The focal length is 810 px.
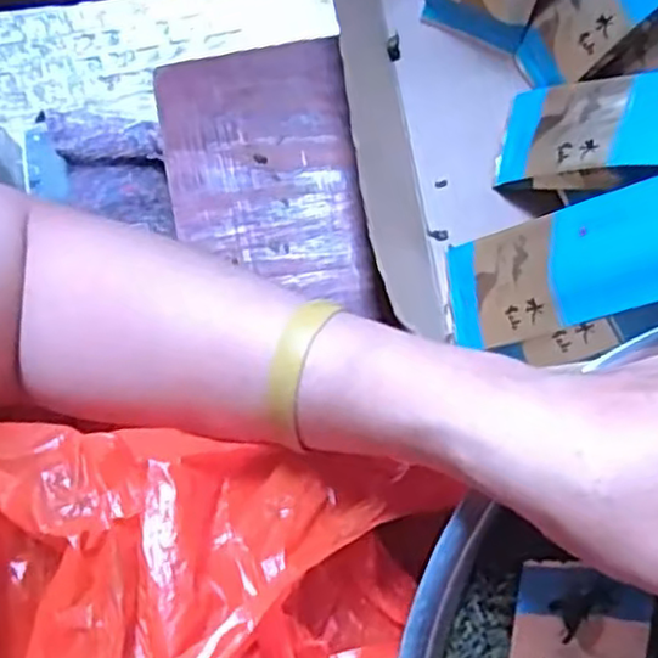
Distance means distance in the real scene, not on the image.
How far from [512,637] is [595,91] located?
25.6cm

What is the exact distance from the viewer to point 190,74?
0.43m

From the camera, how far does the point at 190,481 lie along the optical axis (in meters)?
0.29

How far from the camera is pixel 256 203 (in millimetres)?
420

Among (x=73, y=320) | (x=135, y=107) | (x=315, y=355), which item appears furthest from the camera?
(x=135, y=107)

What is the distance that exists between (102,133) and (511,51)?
62.6 centimetres

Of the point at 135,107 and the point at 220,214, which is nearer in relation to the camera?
the point at 220,214

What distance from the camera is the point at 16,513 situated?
29.1cm

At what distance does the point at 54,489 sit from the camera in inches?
11.57

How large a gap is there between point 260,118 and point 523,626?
278 mm

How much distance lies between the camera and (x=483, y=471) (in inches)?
10.01

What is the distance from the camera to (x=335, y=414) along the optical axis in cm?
27.8

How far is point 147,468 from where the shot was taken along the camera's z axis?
28.1 centimetres

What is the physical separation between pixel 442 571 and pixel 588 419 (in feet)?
0.27

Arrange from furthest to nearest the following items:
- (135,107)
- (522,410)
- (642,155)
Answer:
(135,107) → (642,155) → (522,410)

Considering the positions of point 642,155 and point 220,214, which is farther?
point 220,214

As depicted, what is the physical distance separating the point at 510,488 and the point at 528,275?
0.449 ft

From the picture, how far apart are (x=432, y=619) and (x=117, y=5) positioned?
1.05 m

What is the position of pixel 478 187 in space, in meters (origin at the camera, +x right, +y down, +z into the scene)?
(0.079, -0.074, 0.417)

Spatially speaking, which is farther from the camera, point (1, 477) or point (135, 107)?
point (135, 107)

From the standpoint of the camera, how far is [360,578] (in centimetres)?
36.6

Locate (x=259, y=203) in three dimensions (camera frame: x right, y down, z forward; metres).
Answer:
(-0.036, -0.066, 0.420)

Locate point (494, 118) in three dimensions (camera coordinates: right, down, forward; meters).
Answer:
(0.089, -0.113, 0.424)
